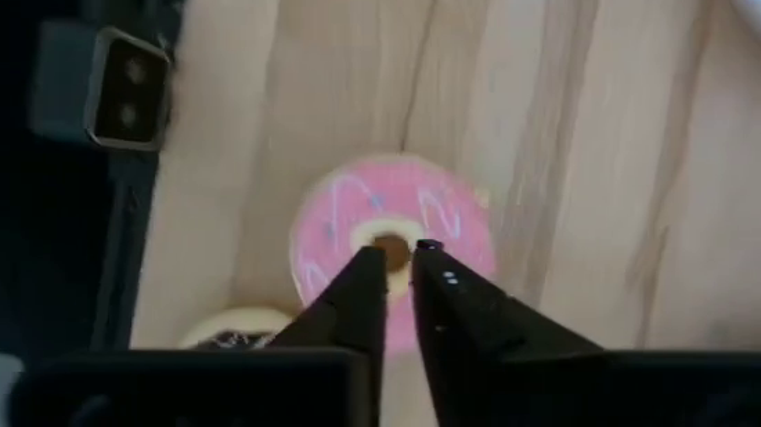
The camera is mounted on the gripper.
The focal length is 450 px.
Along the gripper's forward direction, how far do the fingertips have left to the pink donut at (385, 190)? about 0.05 metres
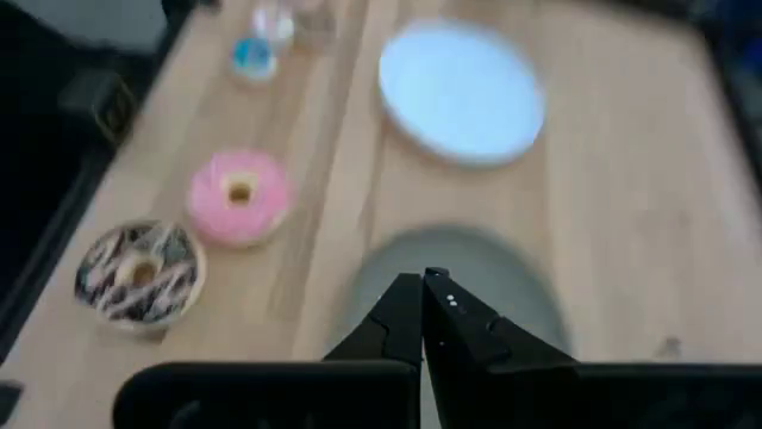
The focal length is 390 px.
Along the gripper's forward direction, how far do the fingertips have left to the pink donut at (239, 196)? about 0.21 metres
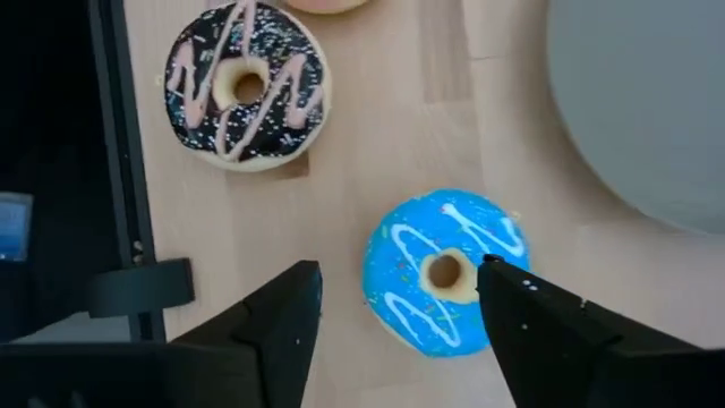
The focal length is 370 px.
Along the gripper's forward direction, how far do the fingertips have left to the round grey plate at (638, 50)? about 0.11 metres
